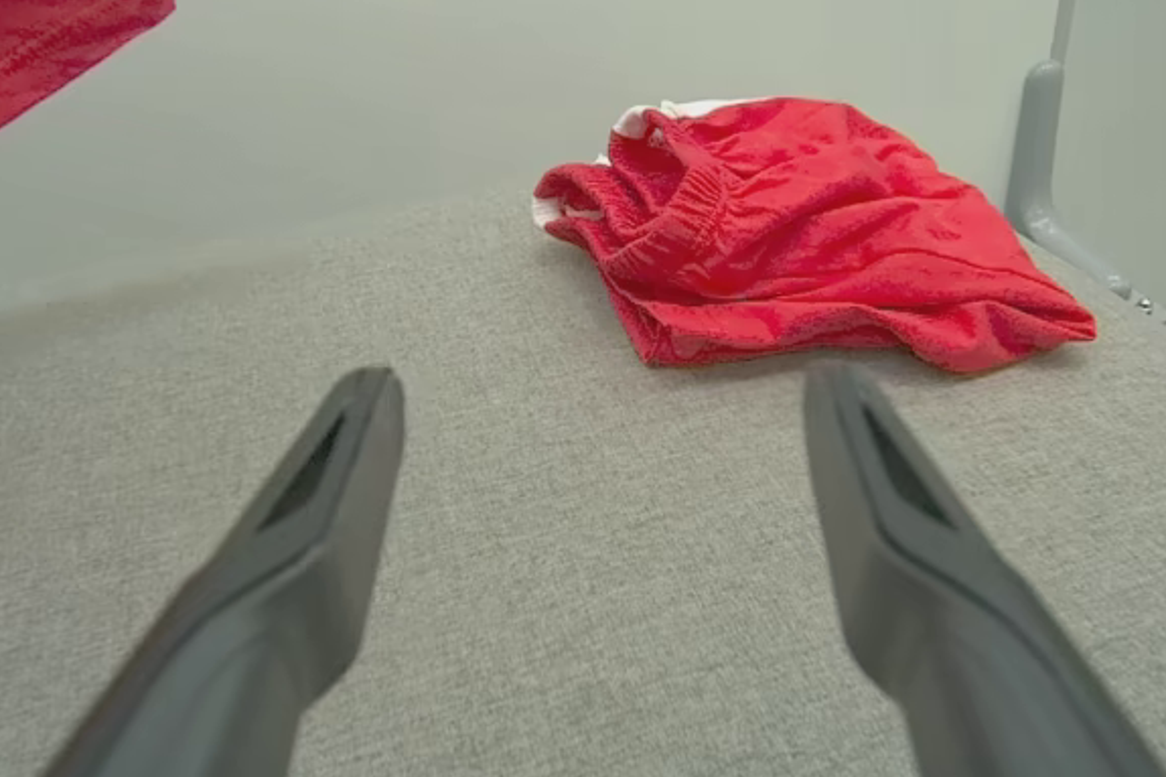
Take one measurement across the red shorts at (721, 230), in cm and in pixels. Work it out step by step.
Real span ≈ 17.9 cm
Endpoints: (535, 226), (1022, 239)
Apparent span = √((1022 - 535)² + (239 - 226)²) = 487 px
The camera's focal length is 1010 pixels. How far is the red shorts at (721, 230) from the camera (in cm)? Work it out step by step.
Depth = focal length · real span / apparent span = 1010 · 17.9 / 487 = 37.1 cm
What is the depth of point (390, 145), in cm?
79.3
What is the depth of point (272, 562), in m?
0.081
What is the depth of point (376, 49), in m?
0.755
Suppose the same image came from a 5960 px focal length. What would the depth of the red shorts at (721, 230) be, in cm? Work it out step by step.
Depth = focal length · real span / apparent span = 5960 · 17.9 / 487 = 219.1 cm
